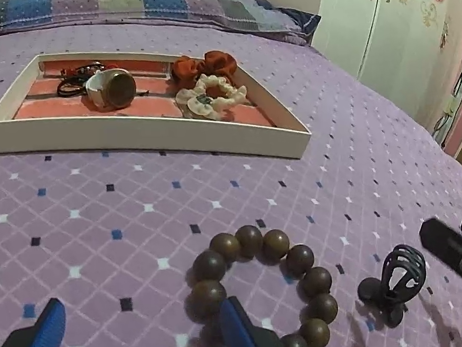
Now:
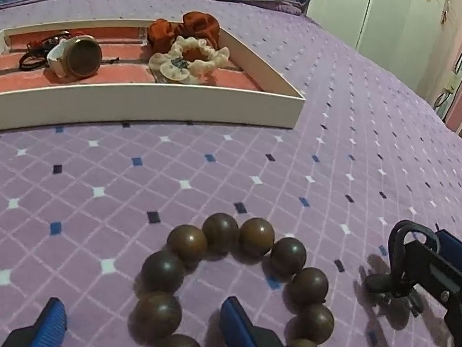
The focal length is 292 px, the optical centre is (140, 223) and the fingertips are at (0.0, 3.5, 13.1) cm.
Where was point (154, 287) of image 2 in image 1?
[205, 276]
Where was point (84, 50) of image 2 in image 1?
[121, 83]
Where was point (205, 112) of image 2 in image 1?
[228, 144]
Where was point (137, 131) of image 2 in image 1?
[173, 159]
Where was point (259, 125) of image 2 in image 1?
[272, 156]
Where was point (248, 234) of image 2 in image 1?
[270, 242]
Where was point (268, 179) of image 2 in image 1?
[281, 201]
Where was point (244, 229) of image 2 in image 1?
[267, 237]
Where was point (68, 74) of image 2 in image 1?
[106, 104]
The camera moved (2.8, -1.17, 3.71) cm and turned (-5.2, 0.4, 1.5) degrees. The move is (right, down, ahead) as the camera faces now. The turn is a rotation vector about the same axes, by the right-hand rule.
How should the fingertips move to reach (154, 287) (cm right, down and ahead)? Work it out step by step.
In image 1: (205, 276)
Lens distortion: small
Corrected for the turn = (205, 276) rotated by (5.2, -0.4, -1.5) degrees = (203, 247)
Shift in x = 203 - 154 = 49 px
Pixels from centre = 203 - 140 = 63 px
Depth = (focal length * move right - pixels from centre * move ahead) / shift = (292 * 2.8 - 63 * 3.71) / 49 = (817.6 - 233.73) / 49 = 583.87 / 49 = 11.9 cm
Right of the camera = (x - centre x) * depth / focal length = (154 - 140) * 11.9 / 292 = 0.6 cm
Down from the camera = (y - centre y) * depth / focal length = (287 - 223) * 11.9 / 292 = 2.6 cm
From the fingertips = (right, down, depth) - fingertips = (0.6, 2.6, 11.9) - (0.0, 3.5, 13.1) = (0.6, -0.9, -1.2) cm
Between the fingers? maybe
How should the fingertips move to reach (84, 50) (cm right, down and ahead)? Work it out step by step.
In image 1: (121, 83)
Lens distortion: too large to triangulate
Depth by eye ~ 25.1 cm
Right of the camera ~ -5.6 cm
Down from the camera ~ -17.2 cm
From the fingertips = (right, down, depth) - fingertips = (-5.6, -17.2, 25.1) - (0.0, 3.5, 13.1) = (-5.6, -20.7, 12.0) cm
Between the fingers? no
